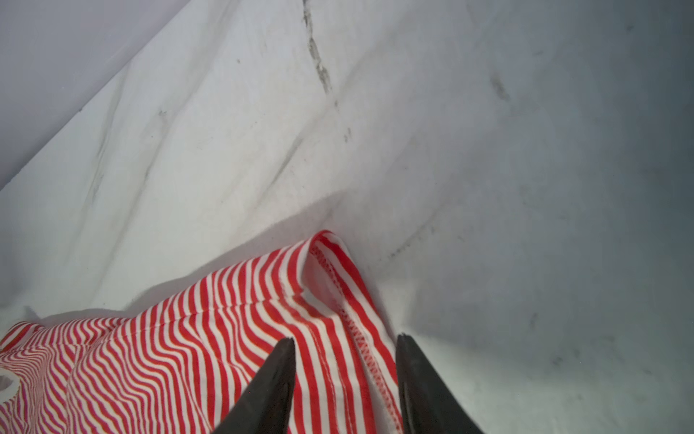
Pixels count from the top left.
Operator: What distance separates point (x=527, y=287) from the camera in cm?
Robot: around 8.7 cm
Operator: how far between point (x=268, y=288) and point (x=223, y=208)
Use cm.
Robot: around 5.9 cm
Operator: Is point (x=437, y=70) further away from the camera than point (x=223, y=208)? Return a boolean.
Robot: false
